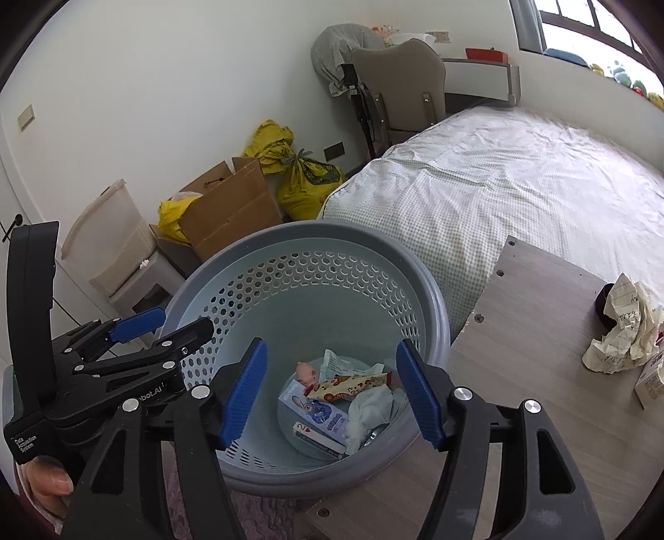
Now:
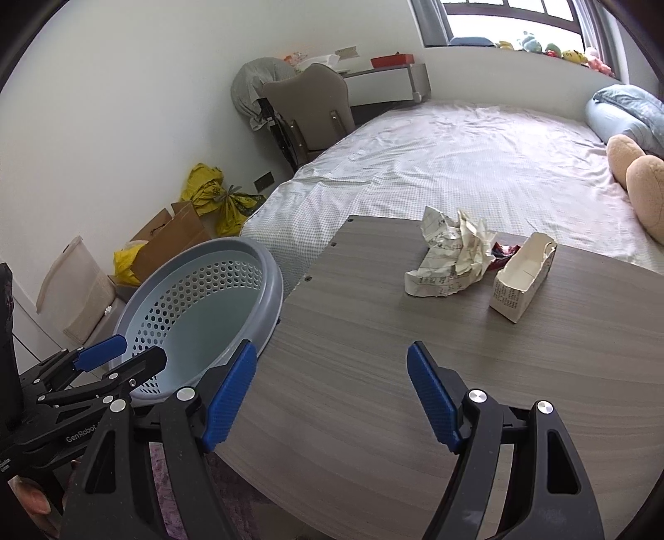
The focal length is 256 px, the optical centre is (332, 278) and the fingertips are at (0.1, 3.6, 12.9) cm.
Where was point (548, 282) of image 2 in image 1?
out of view
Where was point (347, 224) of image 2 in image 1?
[509, 248]
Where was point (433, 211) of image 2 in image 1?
[627, 281]
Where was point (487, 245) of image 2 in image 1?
[656, 334]
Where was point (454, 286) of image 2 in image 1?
[620, 366]
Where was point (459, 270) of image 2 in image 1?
[633, 354]
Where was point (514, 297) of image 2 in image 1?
[659, 391]
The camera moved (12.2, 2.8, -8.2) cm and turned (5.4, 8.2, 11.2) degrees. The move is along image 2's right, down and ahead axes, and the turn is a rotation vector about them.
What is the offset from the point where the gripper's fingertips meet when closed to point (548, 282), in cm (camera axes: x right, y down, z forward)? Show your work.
In image 1: out of view, so can't triangulate
Estimated depth ≈ 17.4 cm
Right of the camera ≈ 20.2 cm
Down from the camera ≈ 0.4 cm
From the fingertips = (right, down, depth) - fingertips = (20.2, 0.4, 17.4) - (0.1, 3.6, 12.9) = (20.1, -3.2, 4.5) cm
Would the fingertips close on that exact spot? no
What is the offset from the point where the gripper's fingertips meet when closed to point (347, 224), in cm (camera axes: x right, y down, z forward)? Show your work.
In image 1: (509, 248)
Lens distortion: too large to triangulate
Estimated depth ≈ 32.4 cm
Right of the camera = (x - centre x) * depth / focal length = (347 - 332) * 32.4 / 256 = 1.9 cm
Down from the camera = (y - centre y) * depth / focal length = (224 - 278) * 32.4 / 256 = -6.8 cm
From the fingertips = (right, down, depth) - fingertips = (1.9, -6.8, 32.4) - (0.1, 3.6, 12.9) = (1.8, -10.4, 19.5) cm
Would the fingertips close on that exact spot? no
